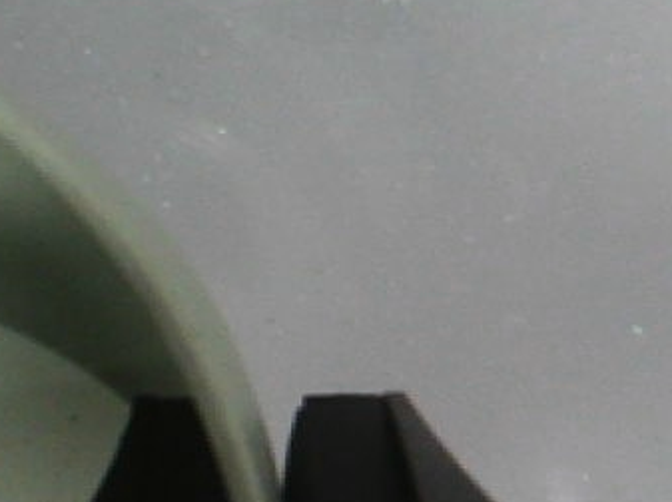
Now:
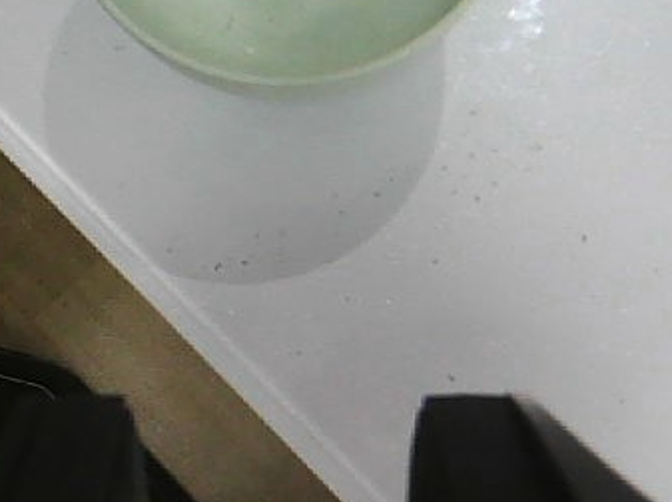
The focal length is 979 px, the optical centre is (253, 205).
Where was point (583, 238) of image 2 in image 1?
out of view
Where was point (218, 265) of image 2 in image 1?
out of view
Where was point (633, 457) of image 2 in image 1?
out of view
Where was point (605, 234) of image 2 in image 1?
out of view
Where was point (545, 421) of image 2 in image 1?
on the gripper
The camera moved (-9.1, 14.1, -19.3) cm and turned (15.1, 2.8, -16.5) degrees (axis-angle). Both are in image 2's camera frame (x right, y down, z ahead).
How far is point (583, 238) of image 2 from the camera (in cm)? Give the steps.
Match in image 1: out of view, so can't triangulate
Depth ≈ 31.6 cm
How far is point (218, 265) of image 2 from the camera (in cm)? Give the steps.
Match in image 1: out of view, so can't triangulate
Depth ≈ 32.3 cm
